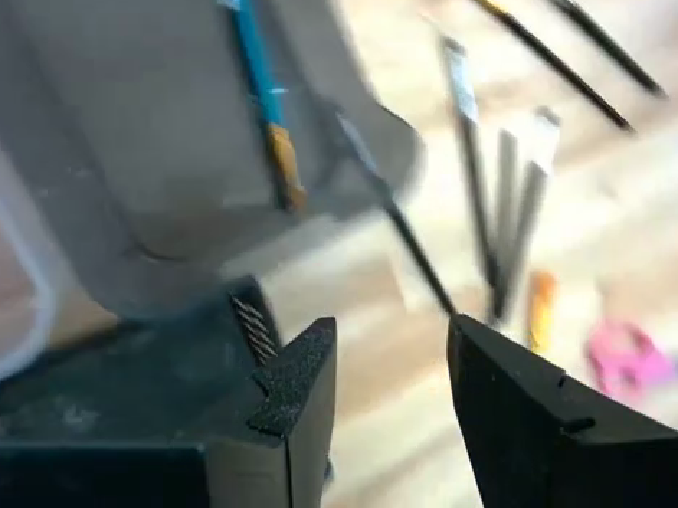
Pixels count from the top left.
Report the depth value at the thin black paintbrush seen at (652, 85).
33.1 cm.
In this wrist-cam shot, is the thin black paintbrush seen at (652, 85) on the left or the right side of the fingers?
Right.
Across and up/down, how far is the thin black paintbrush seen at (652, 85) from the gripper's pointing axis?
Right: 20.5 cm and up: 5.5 cm.
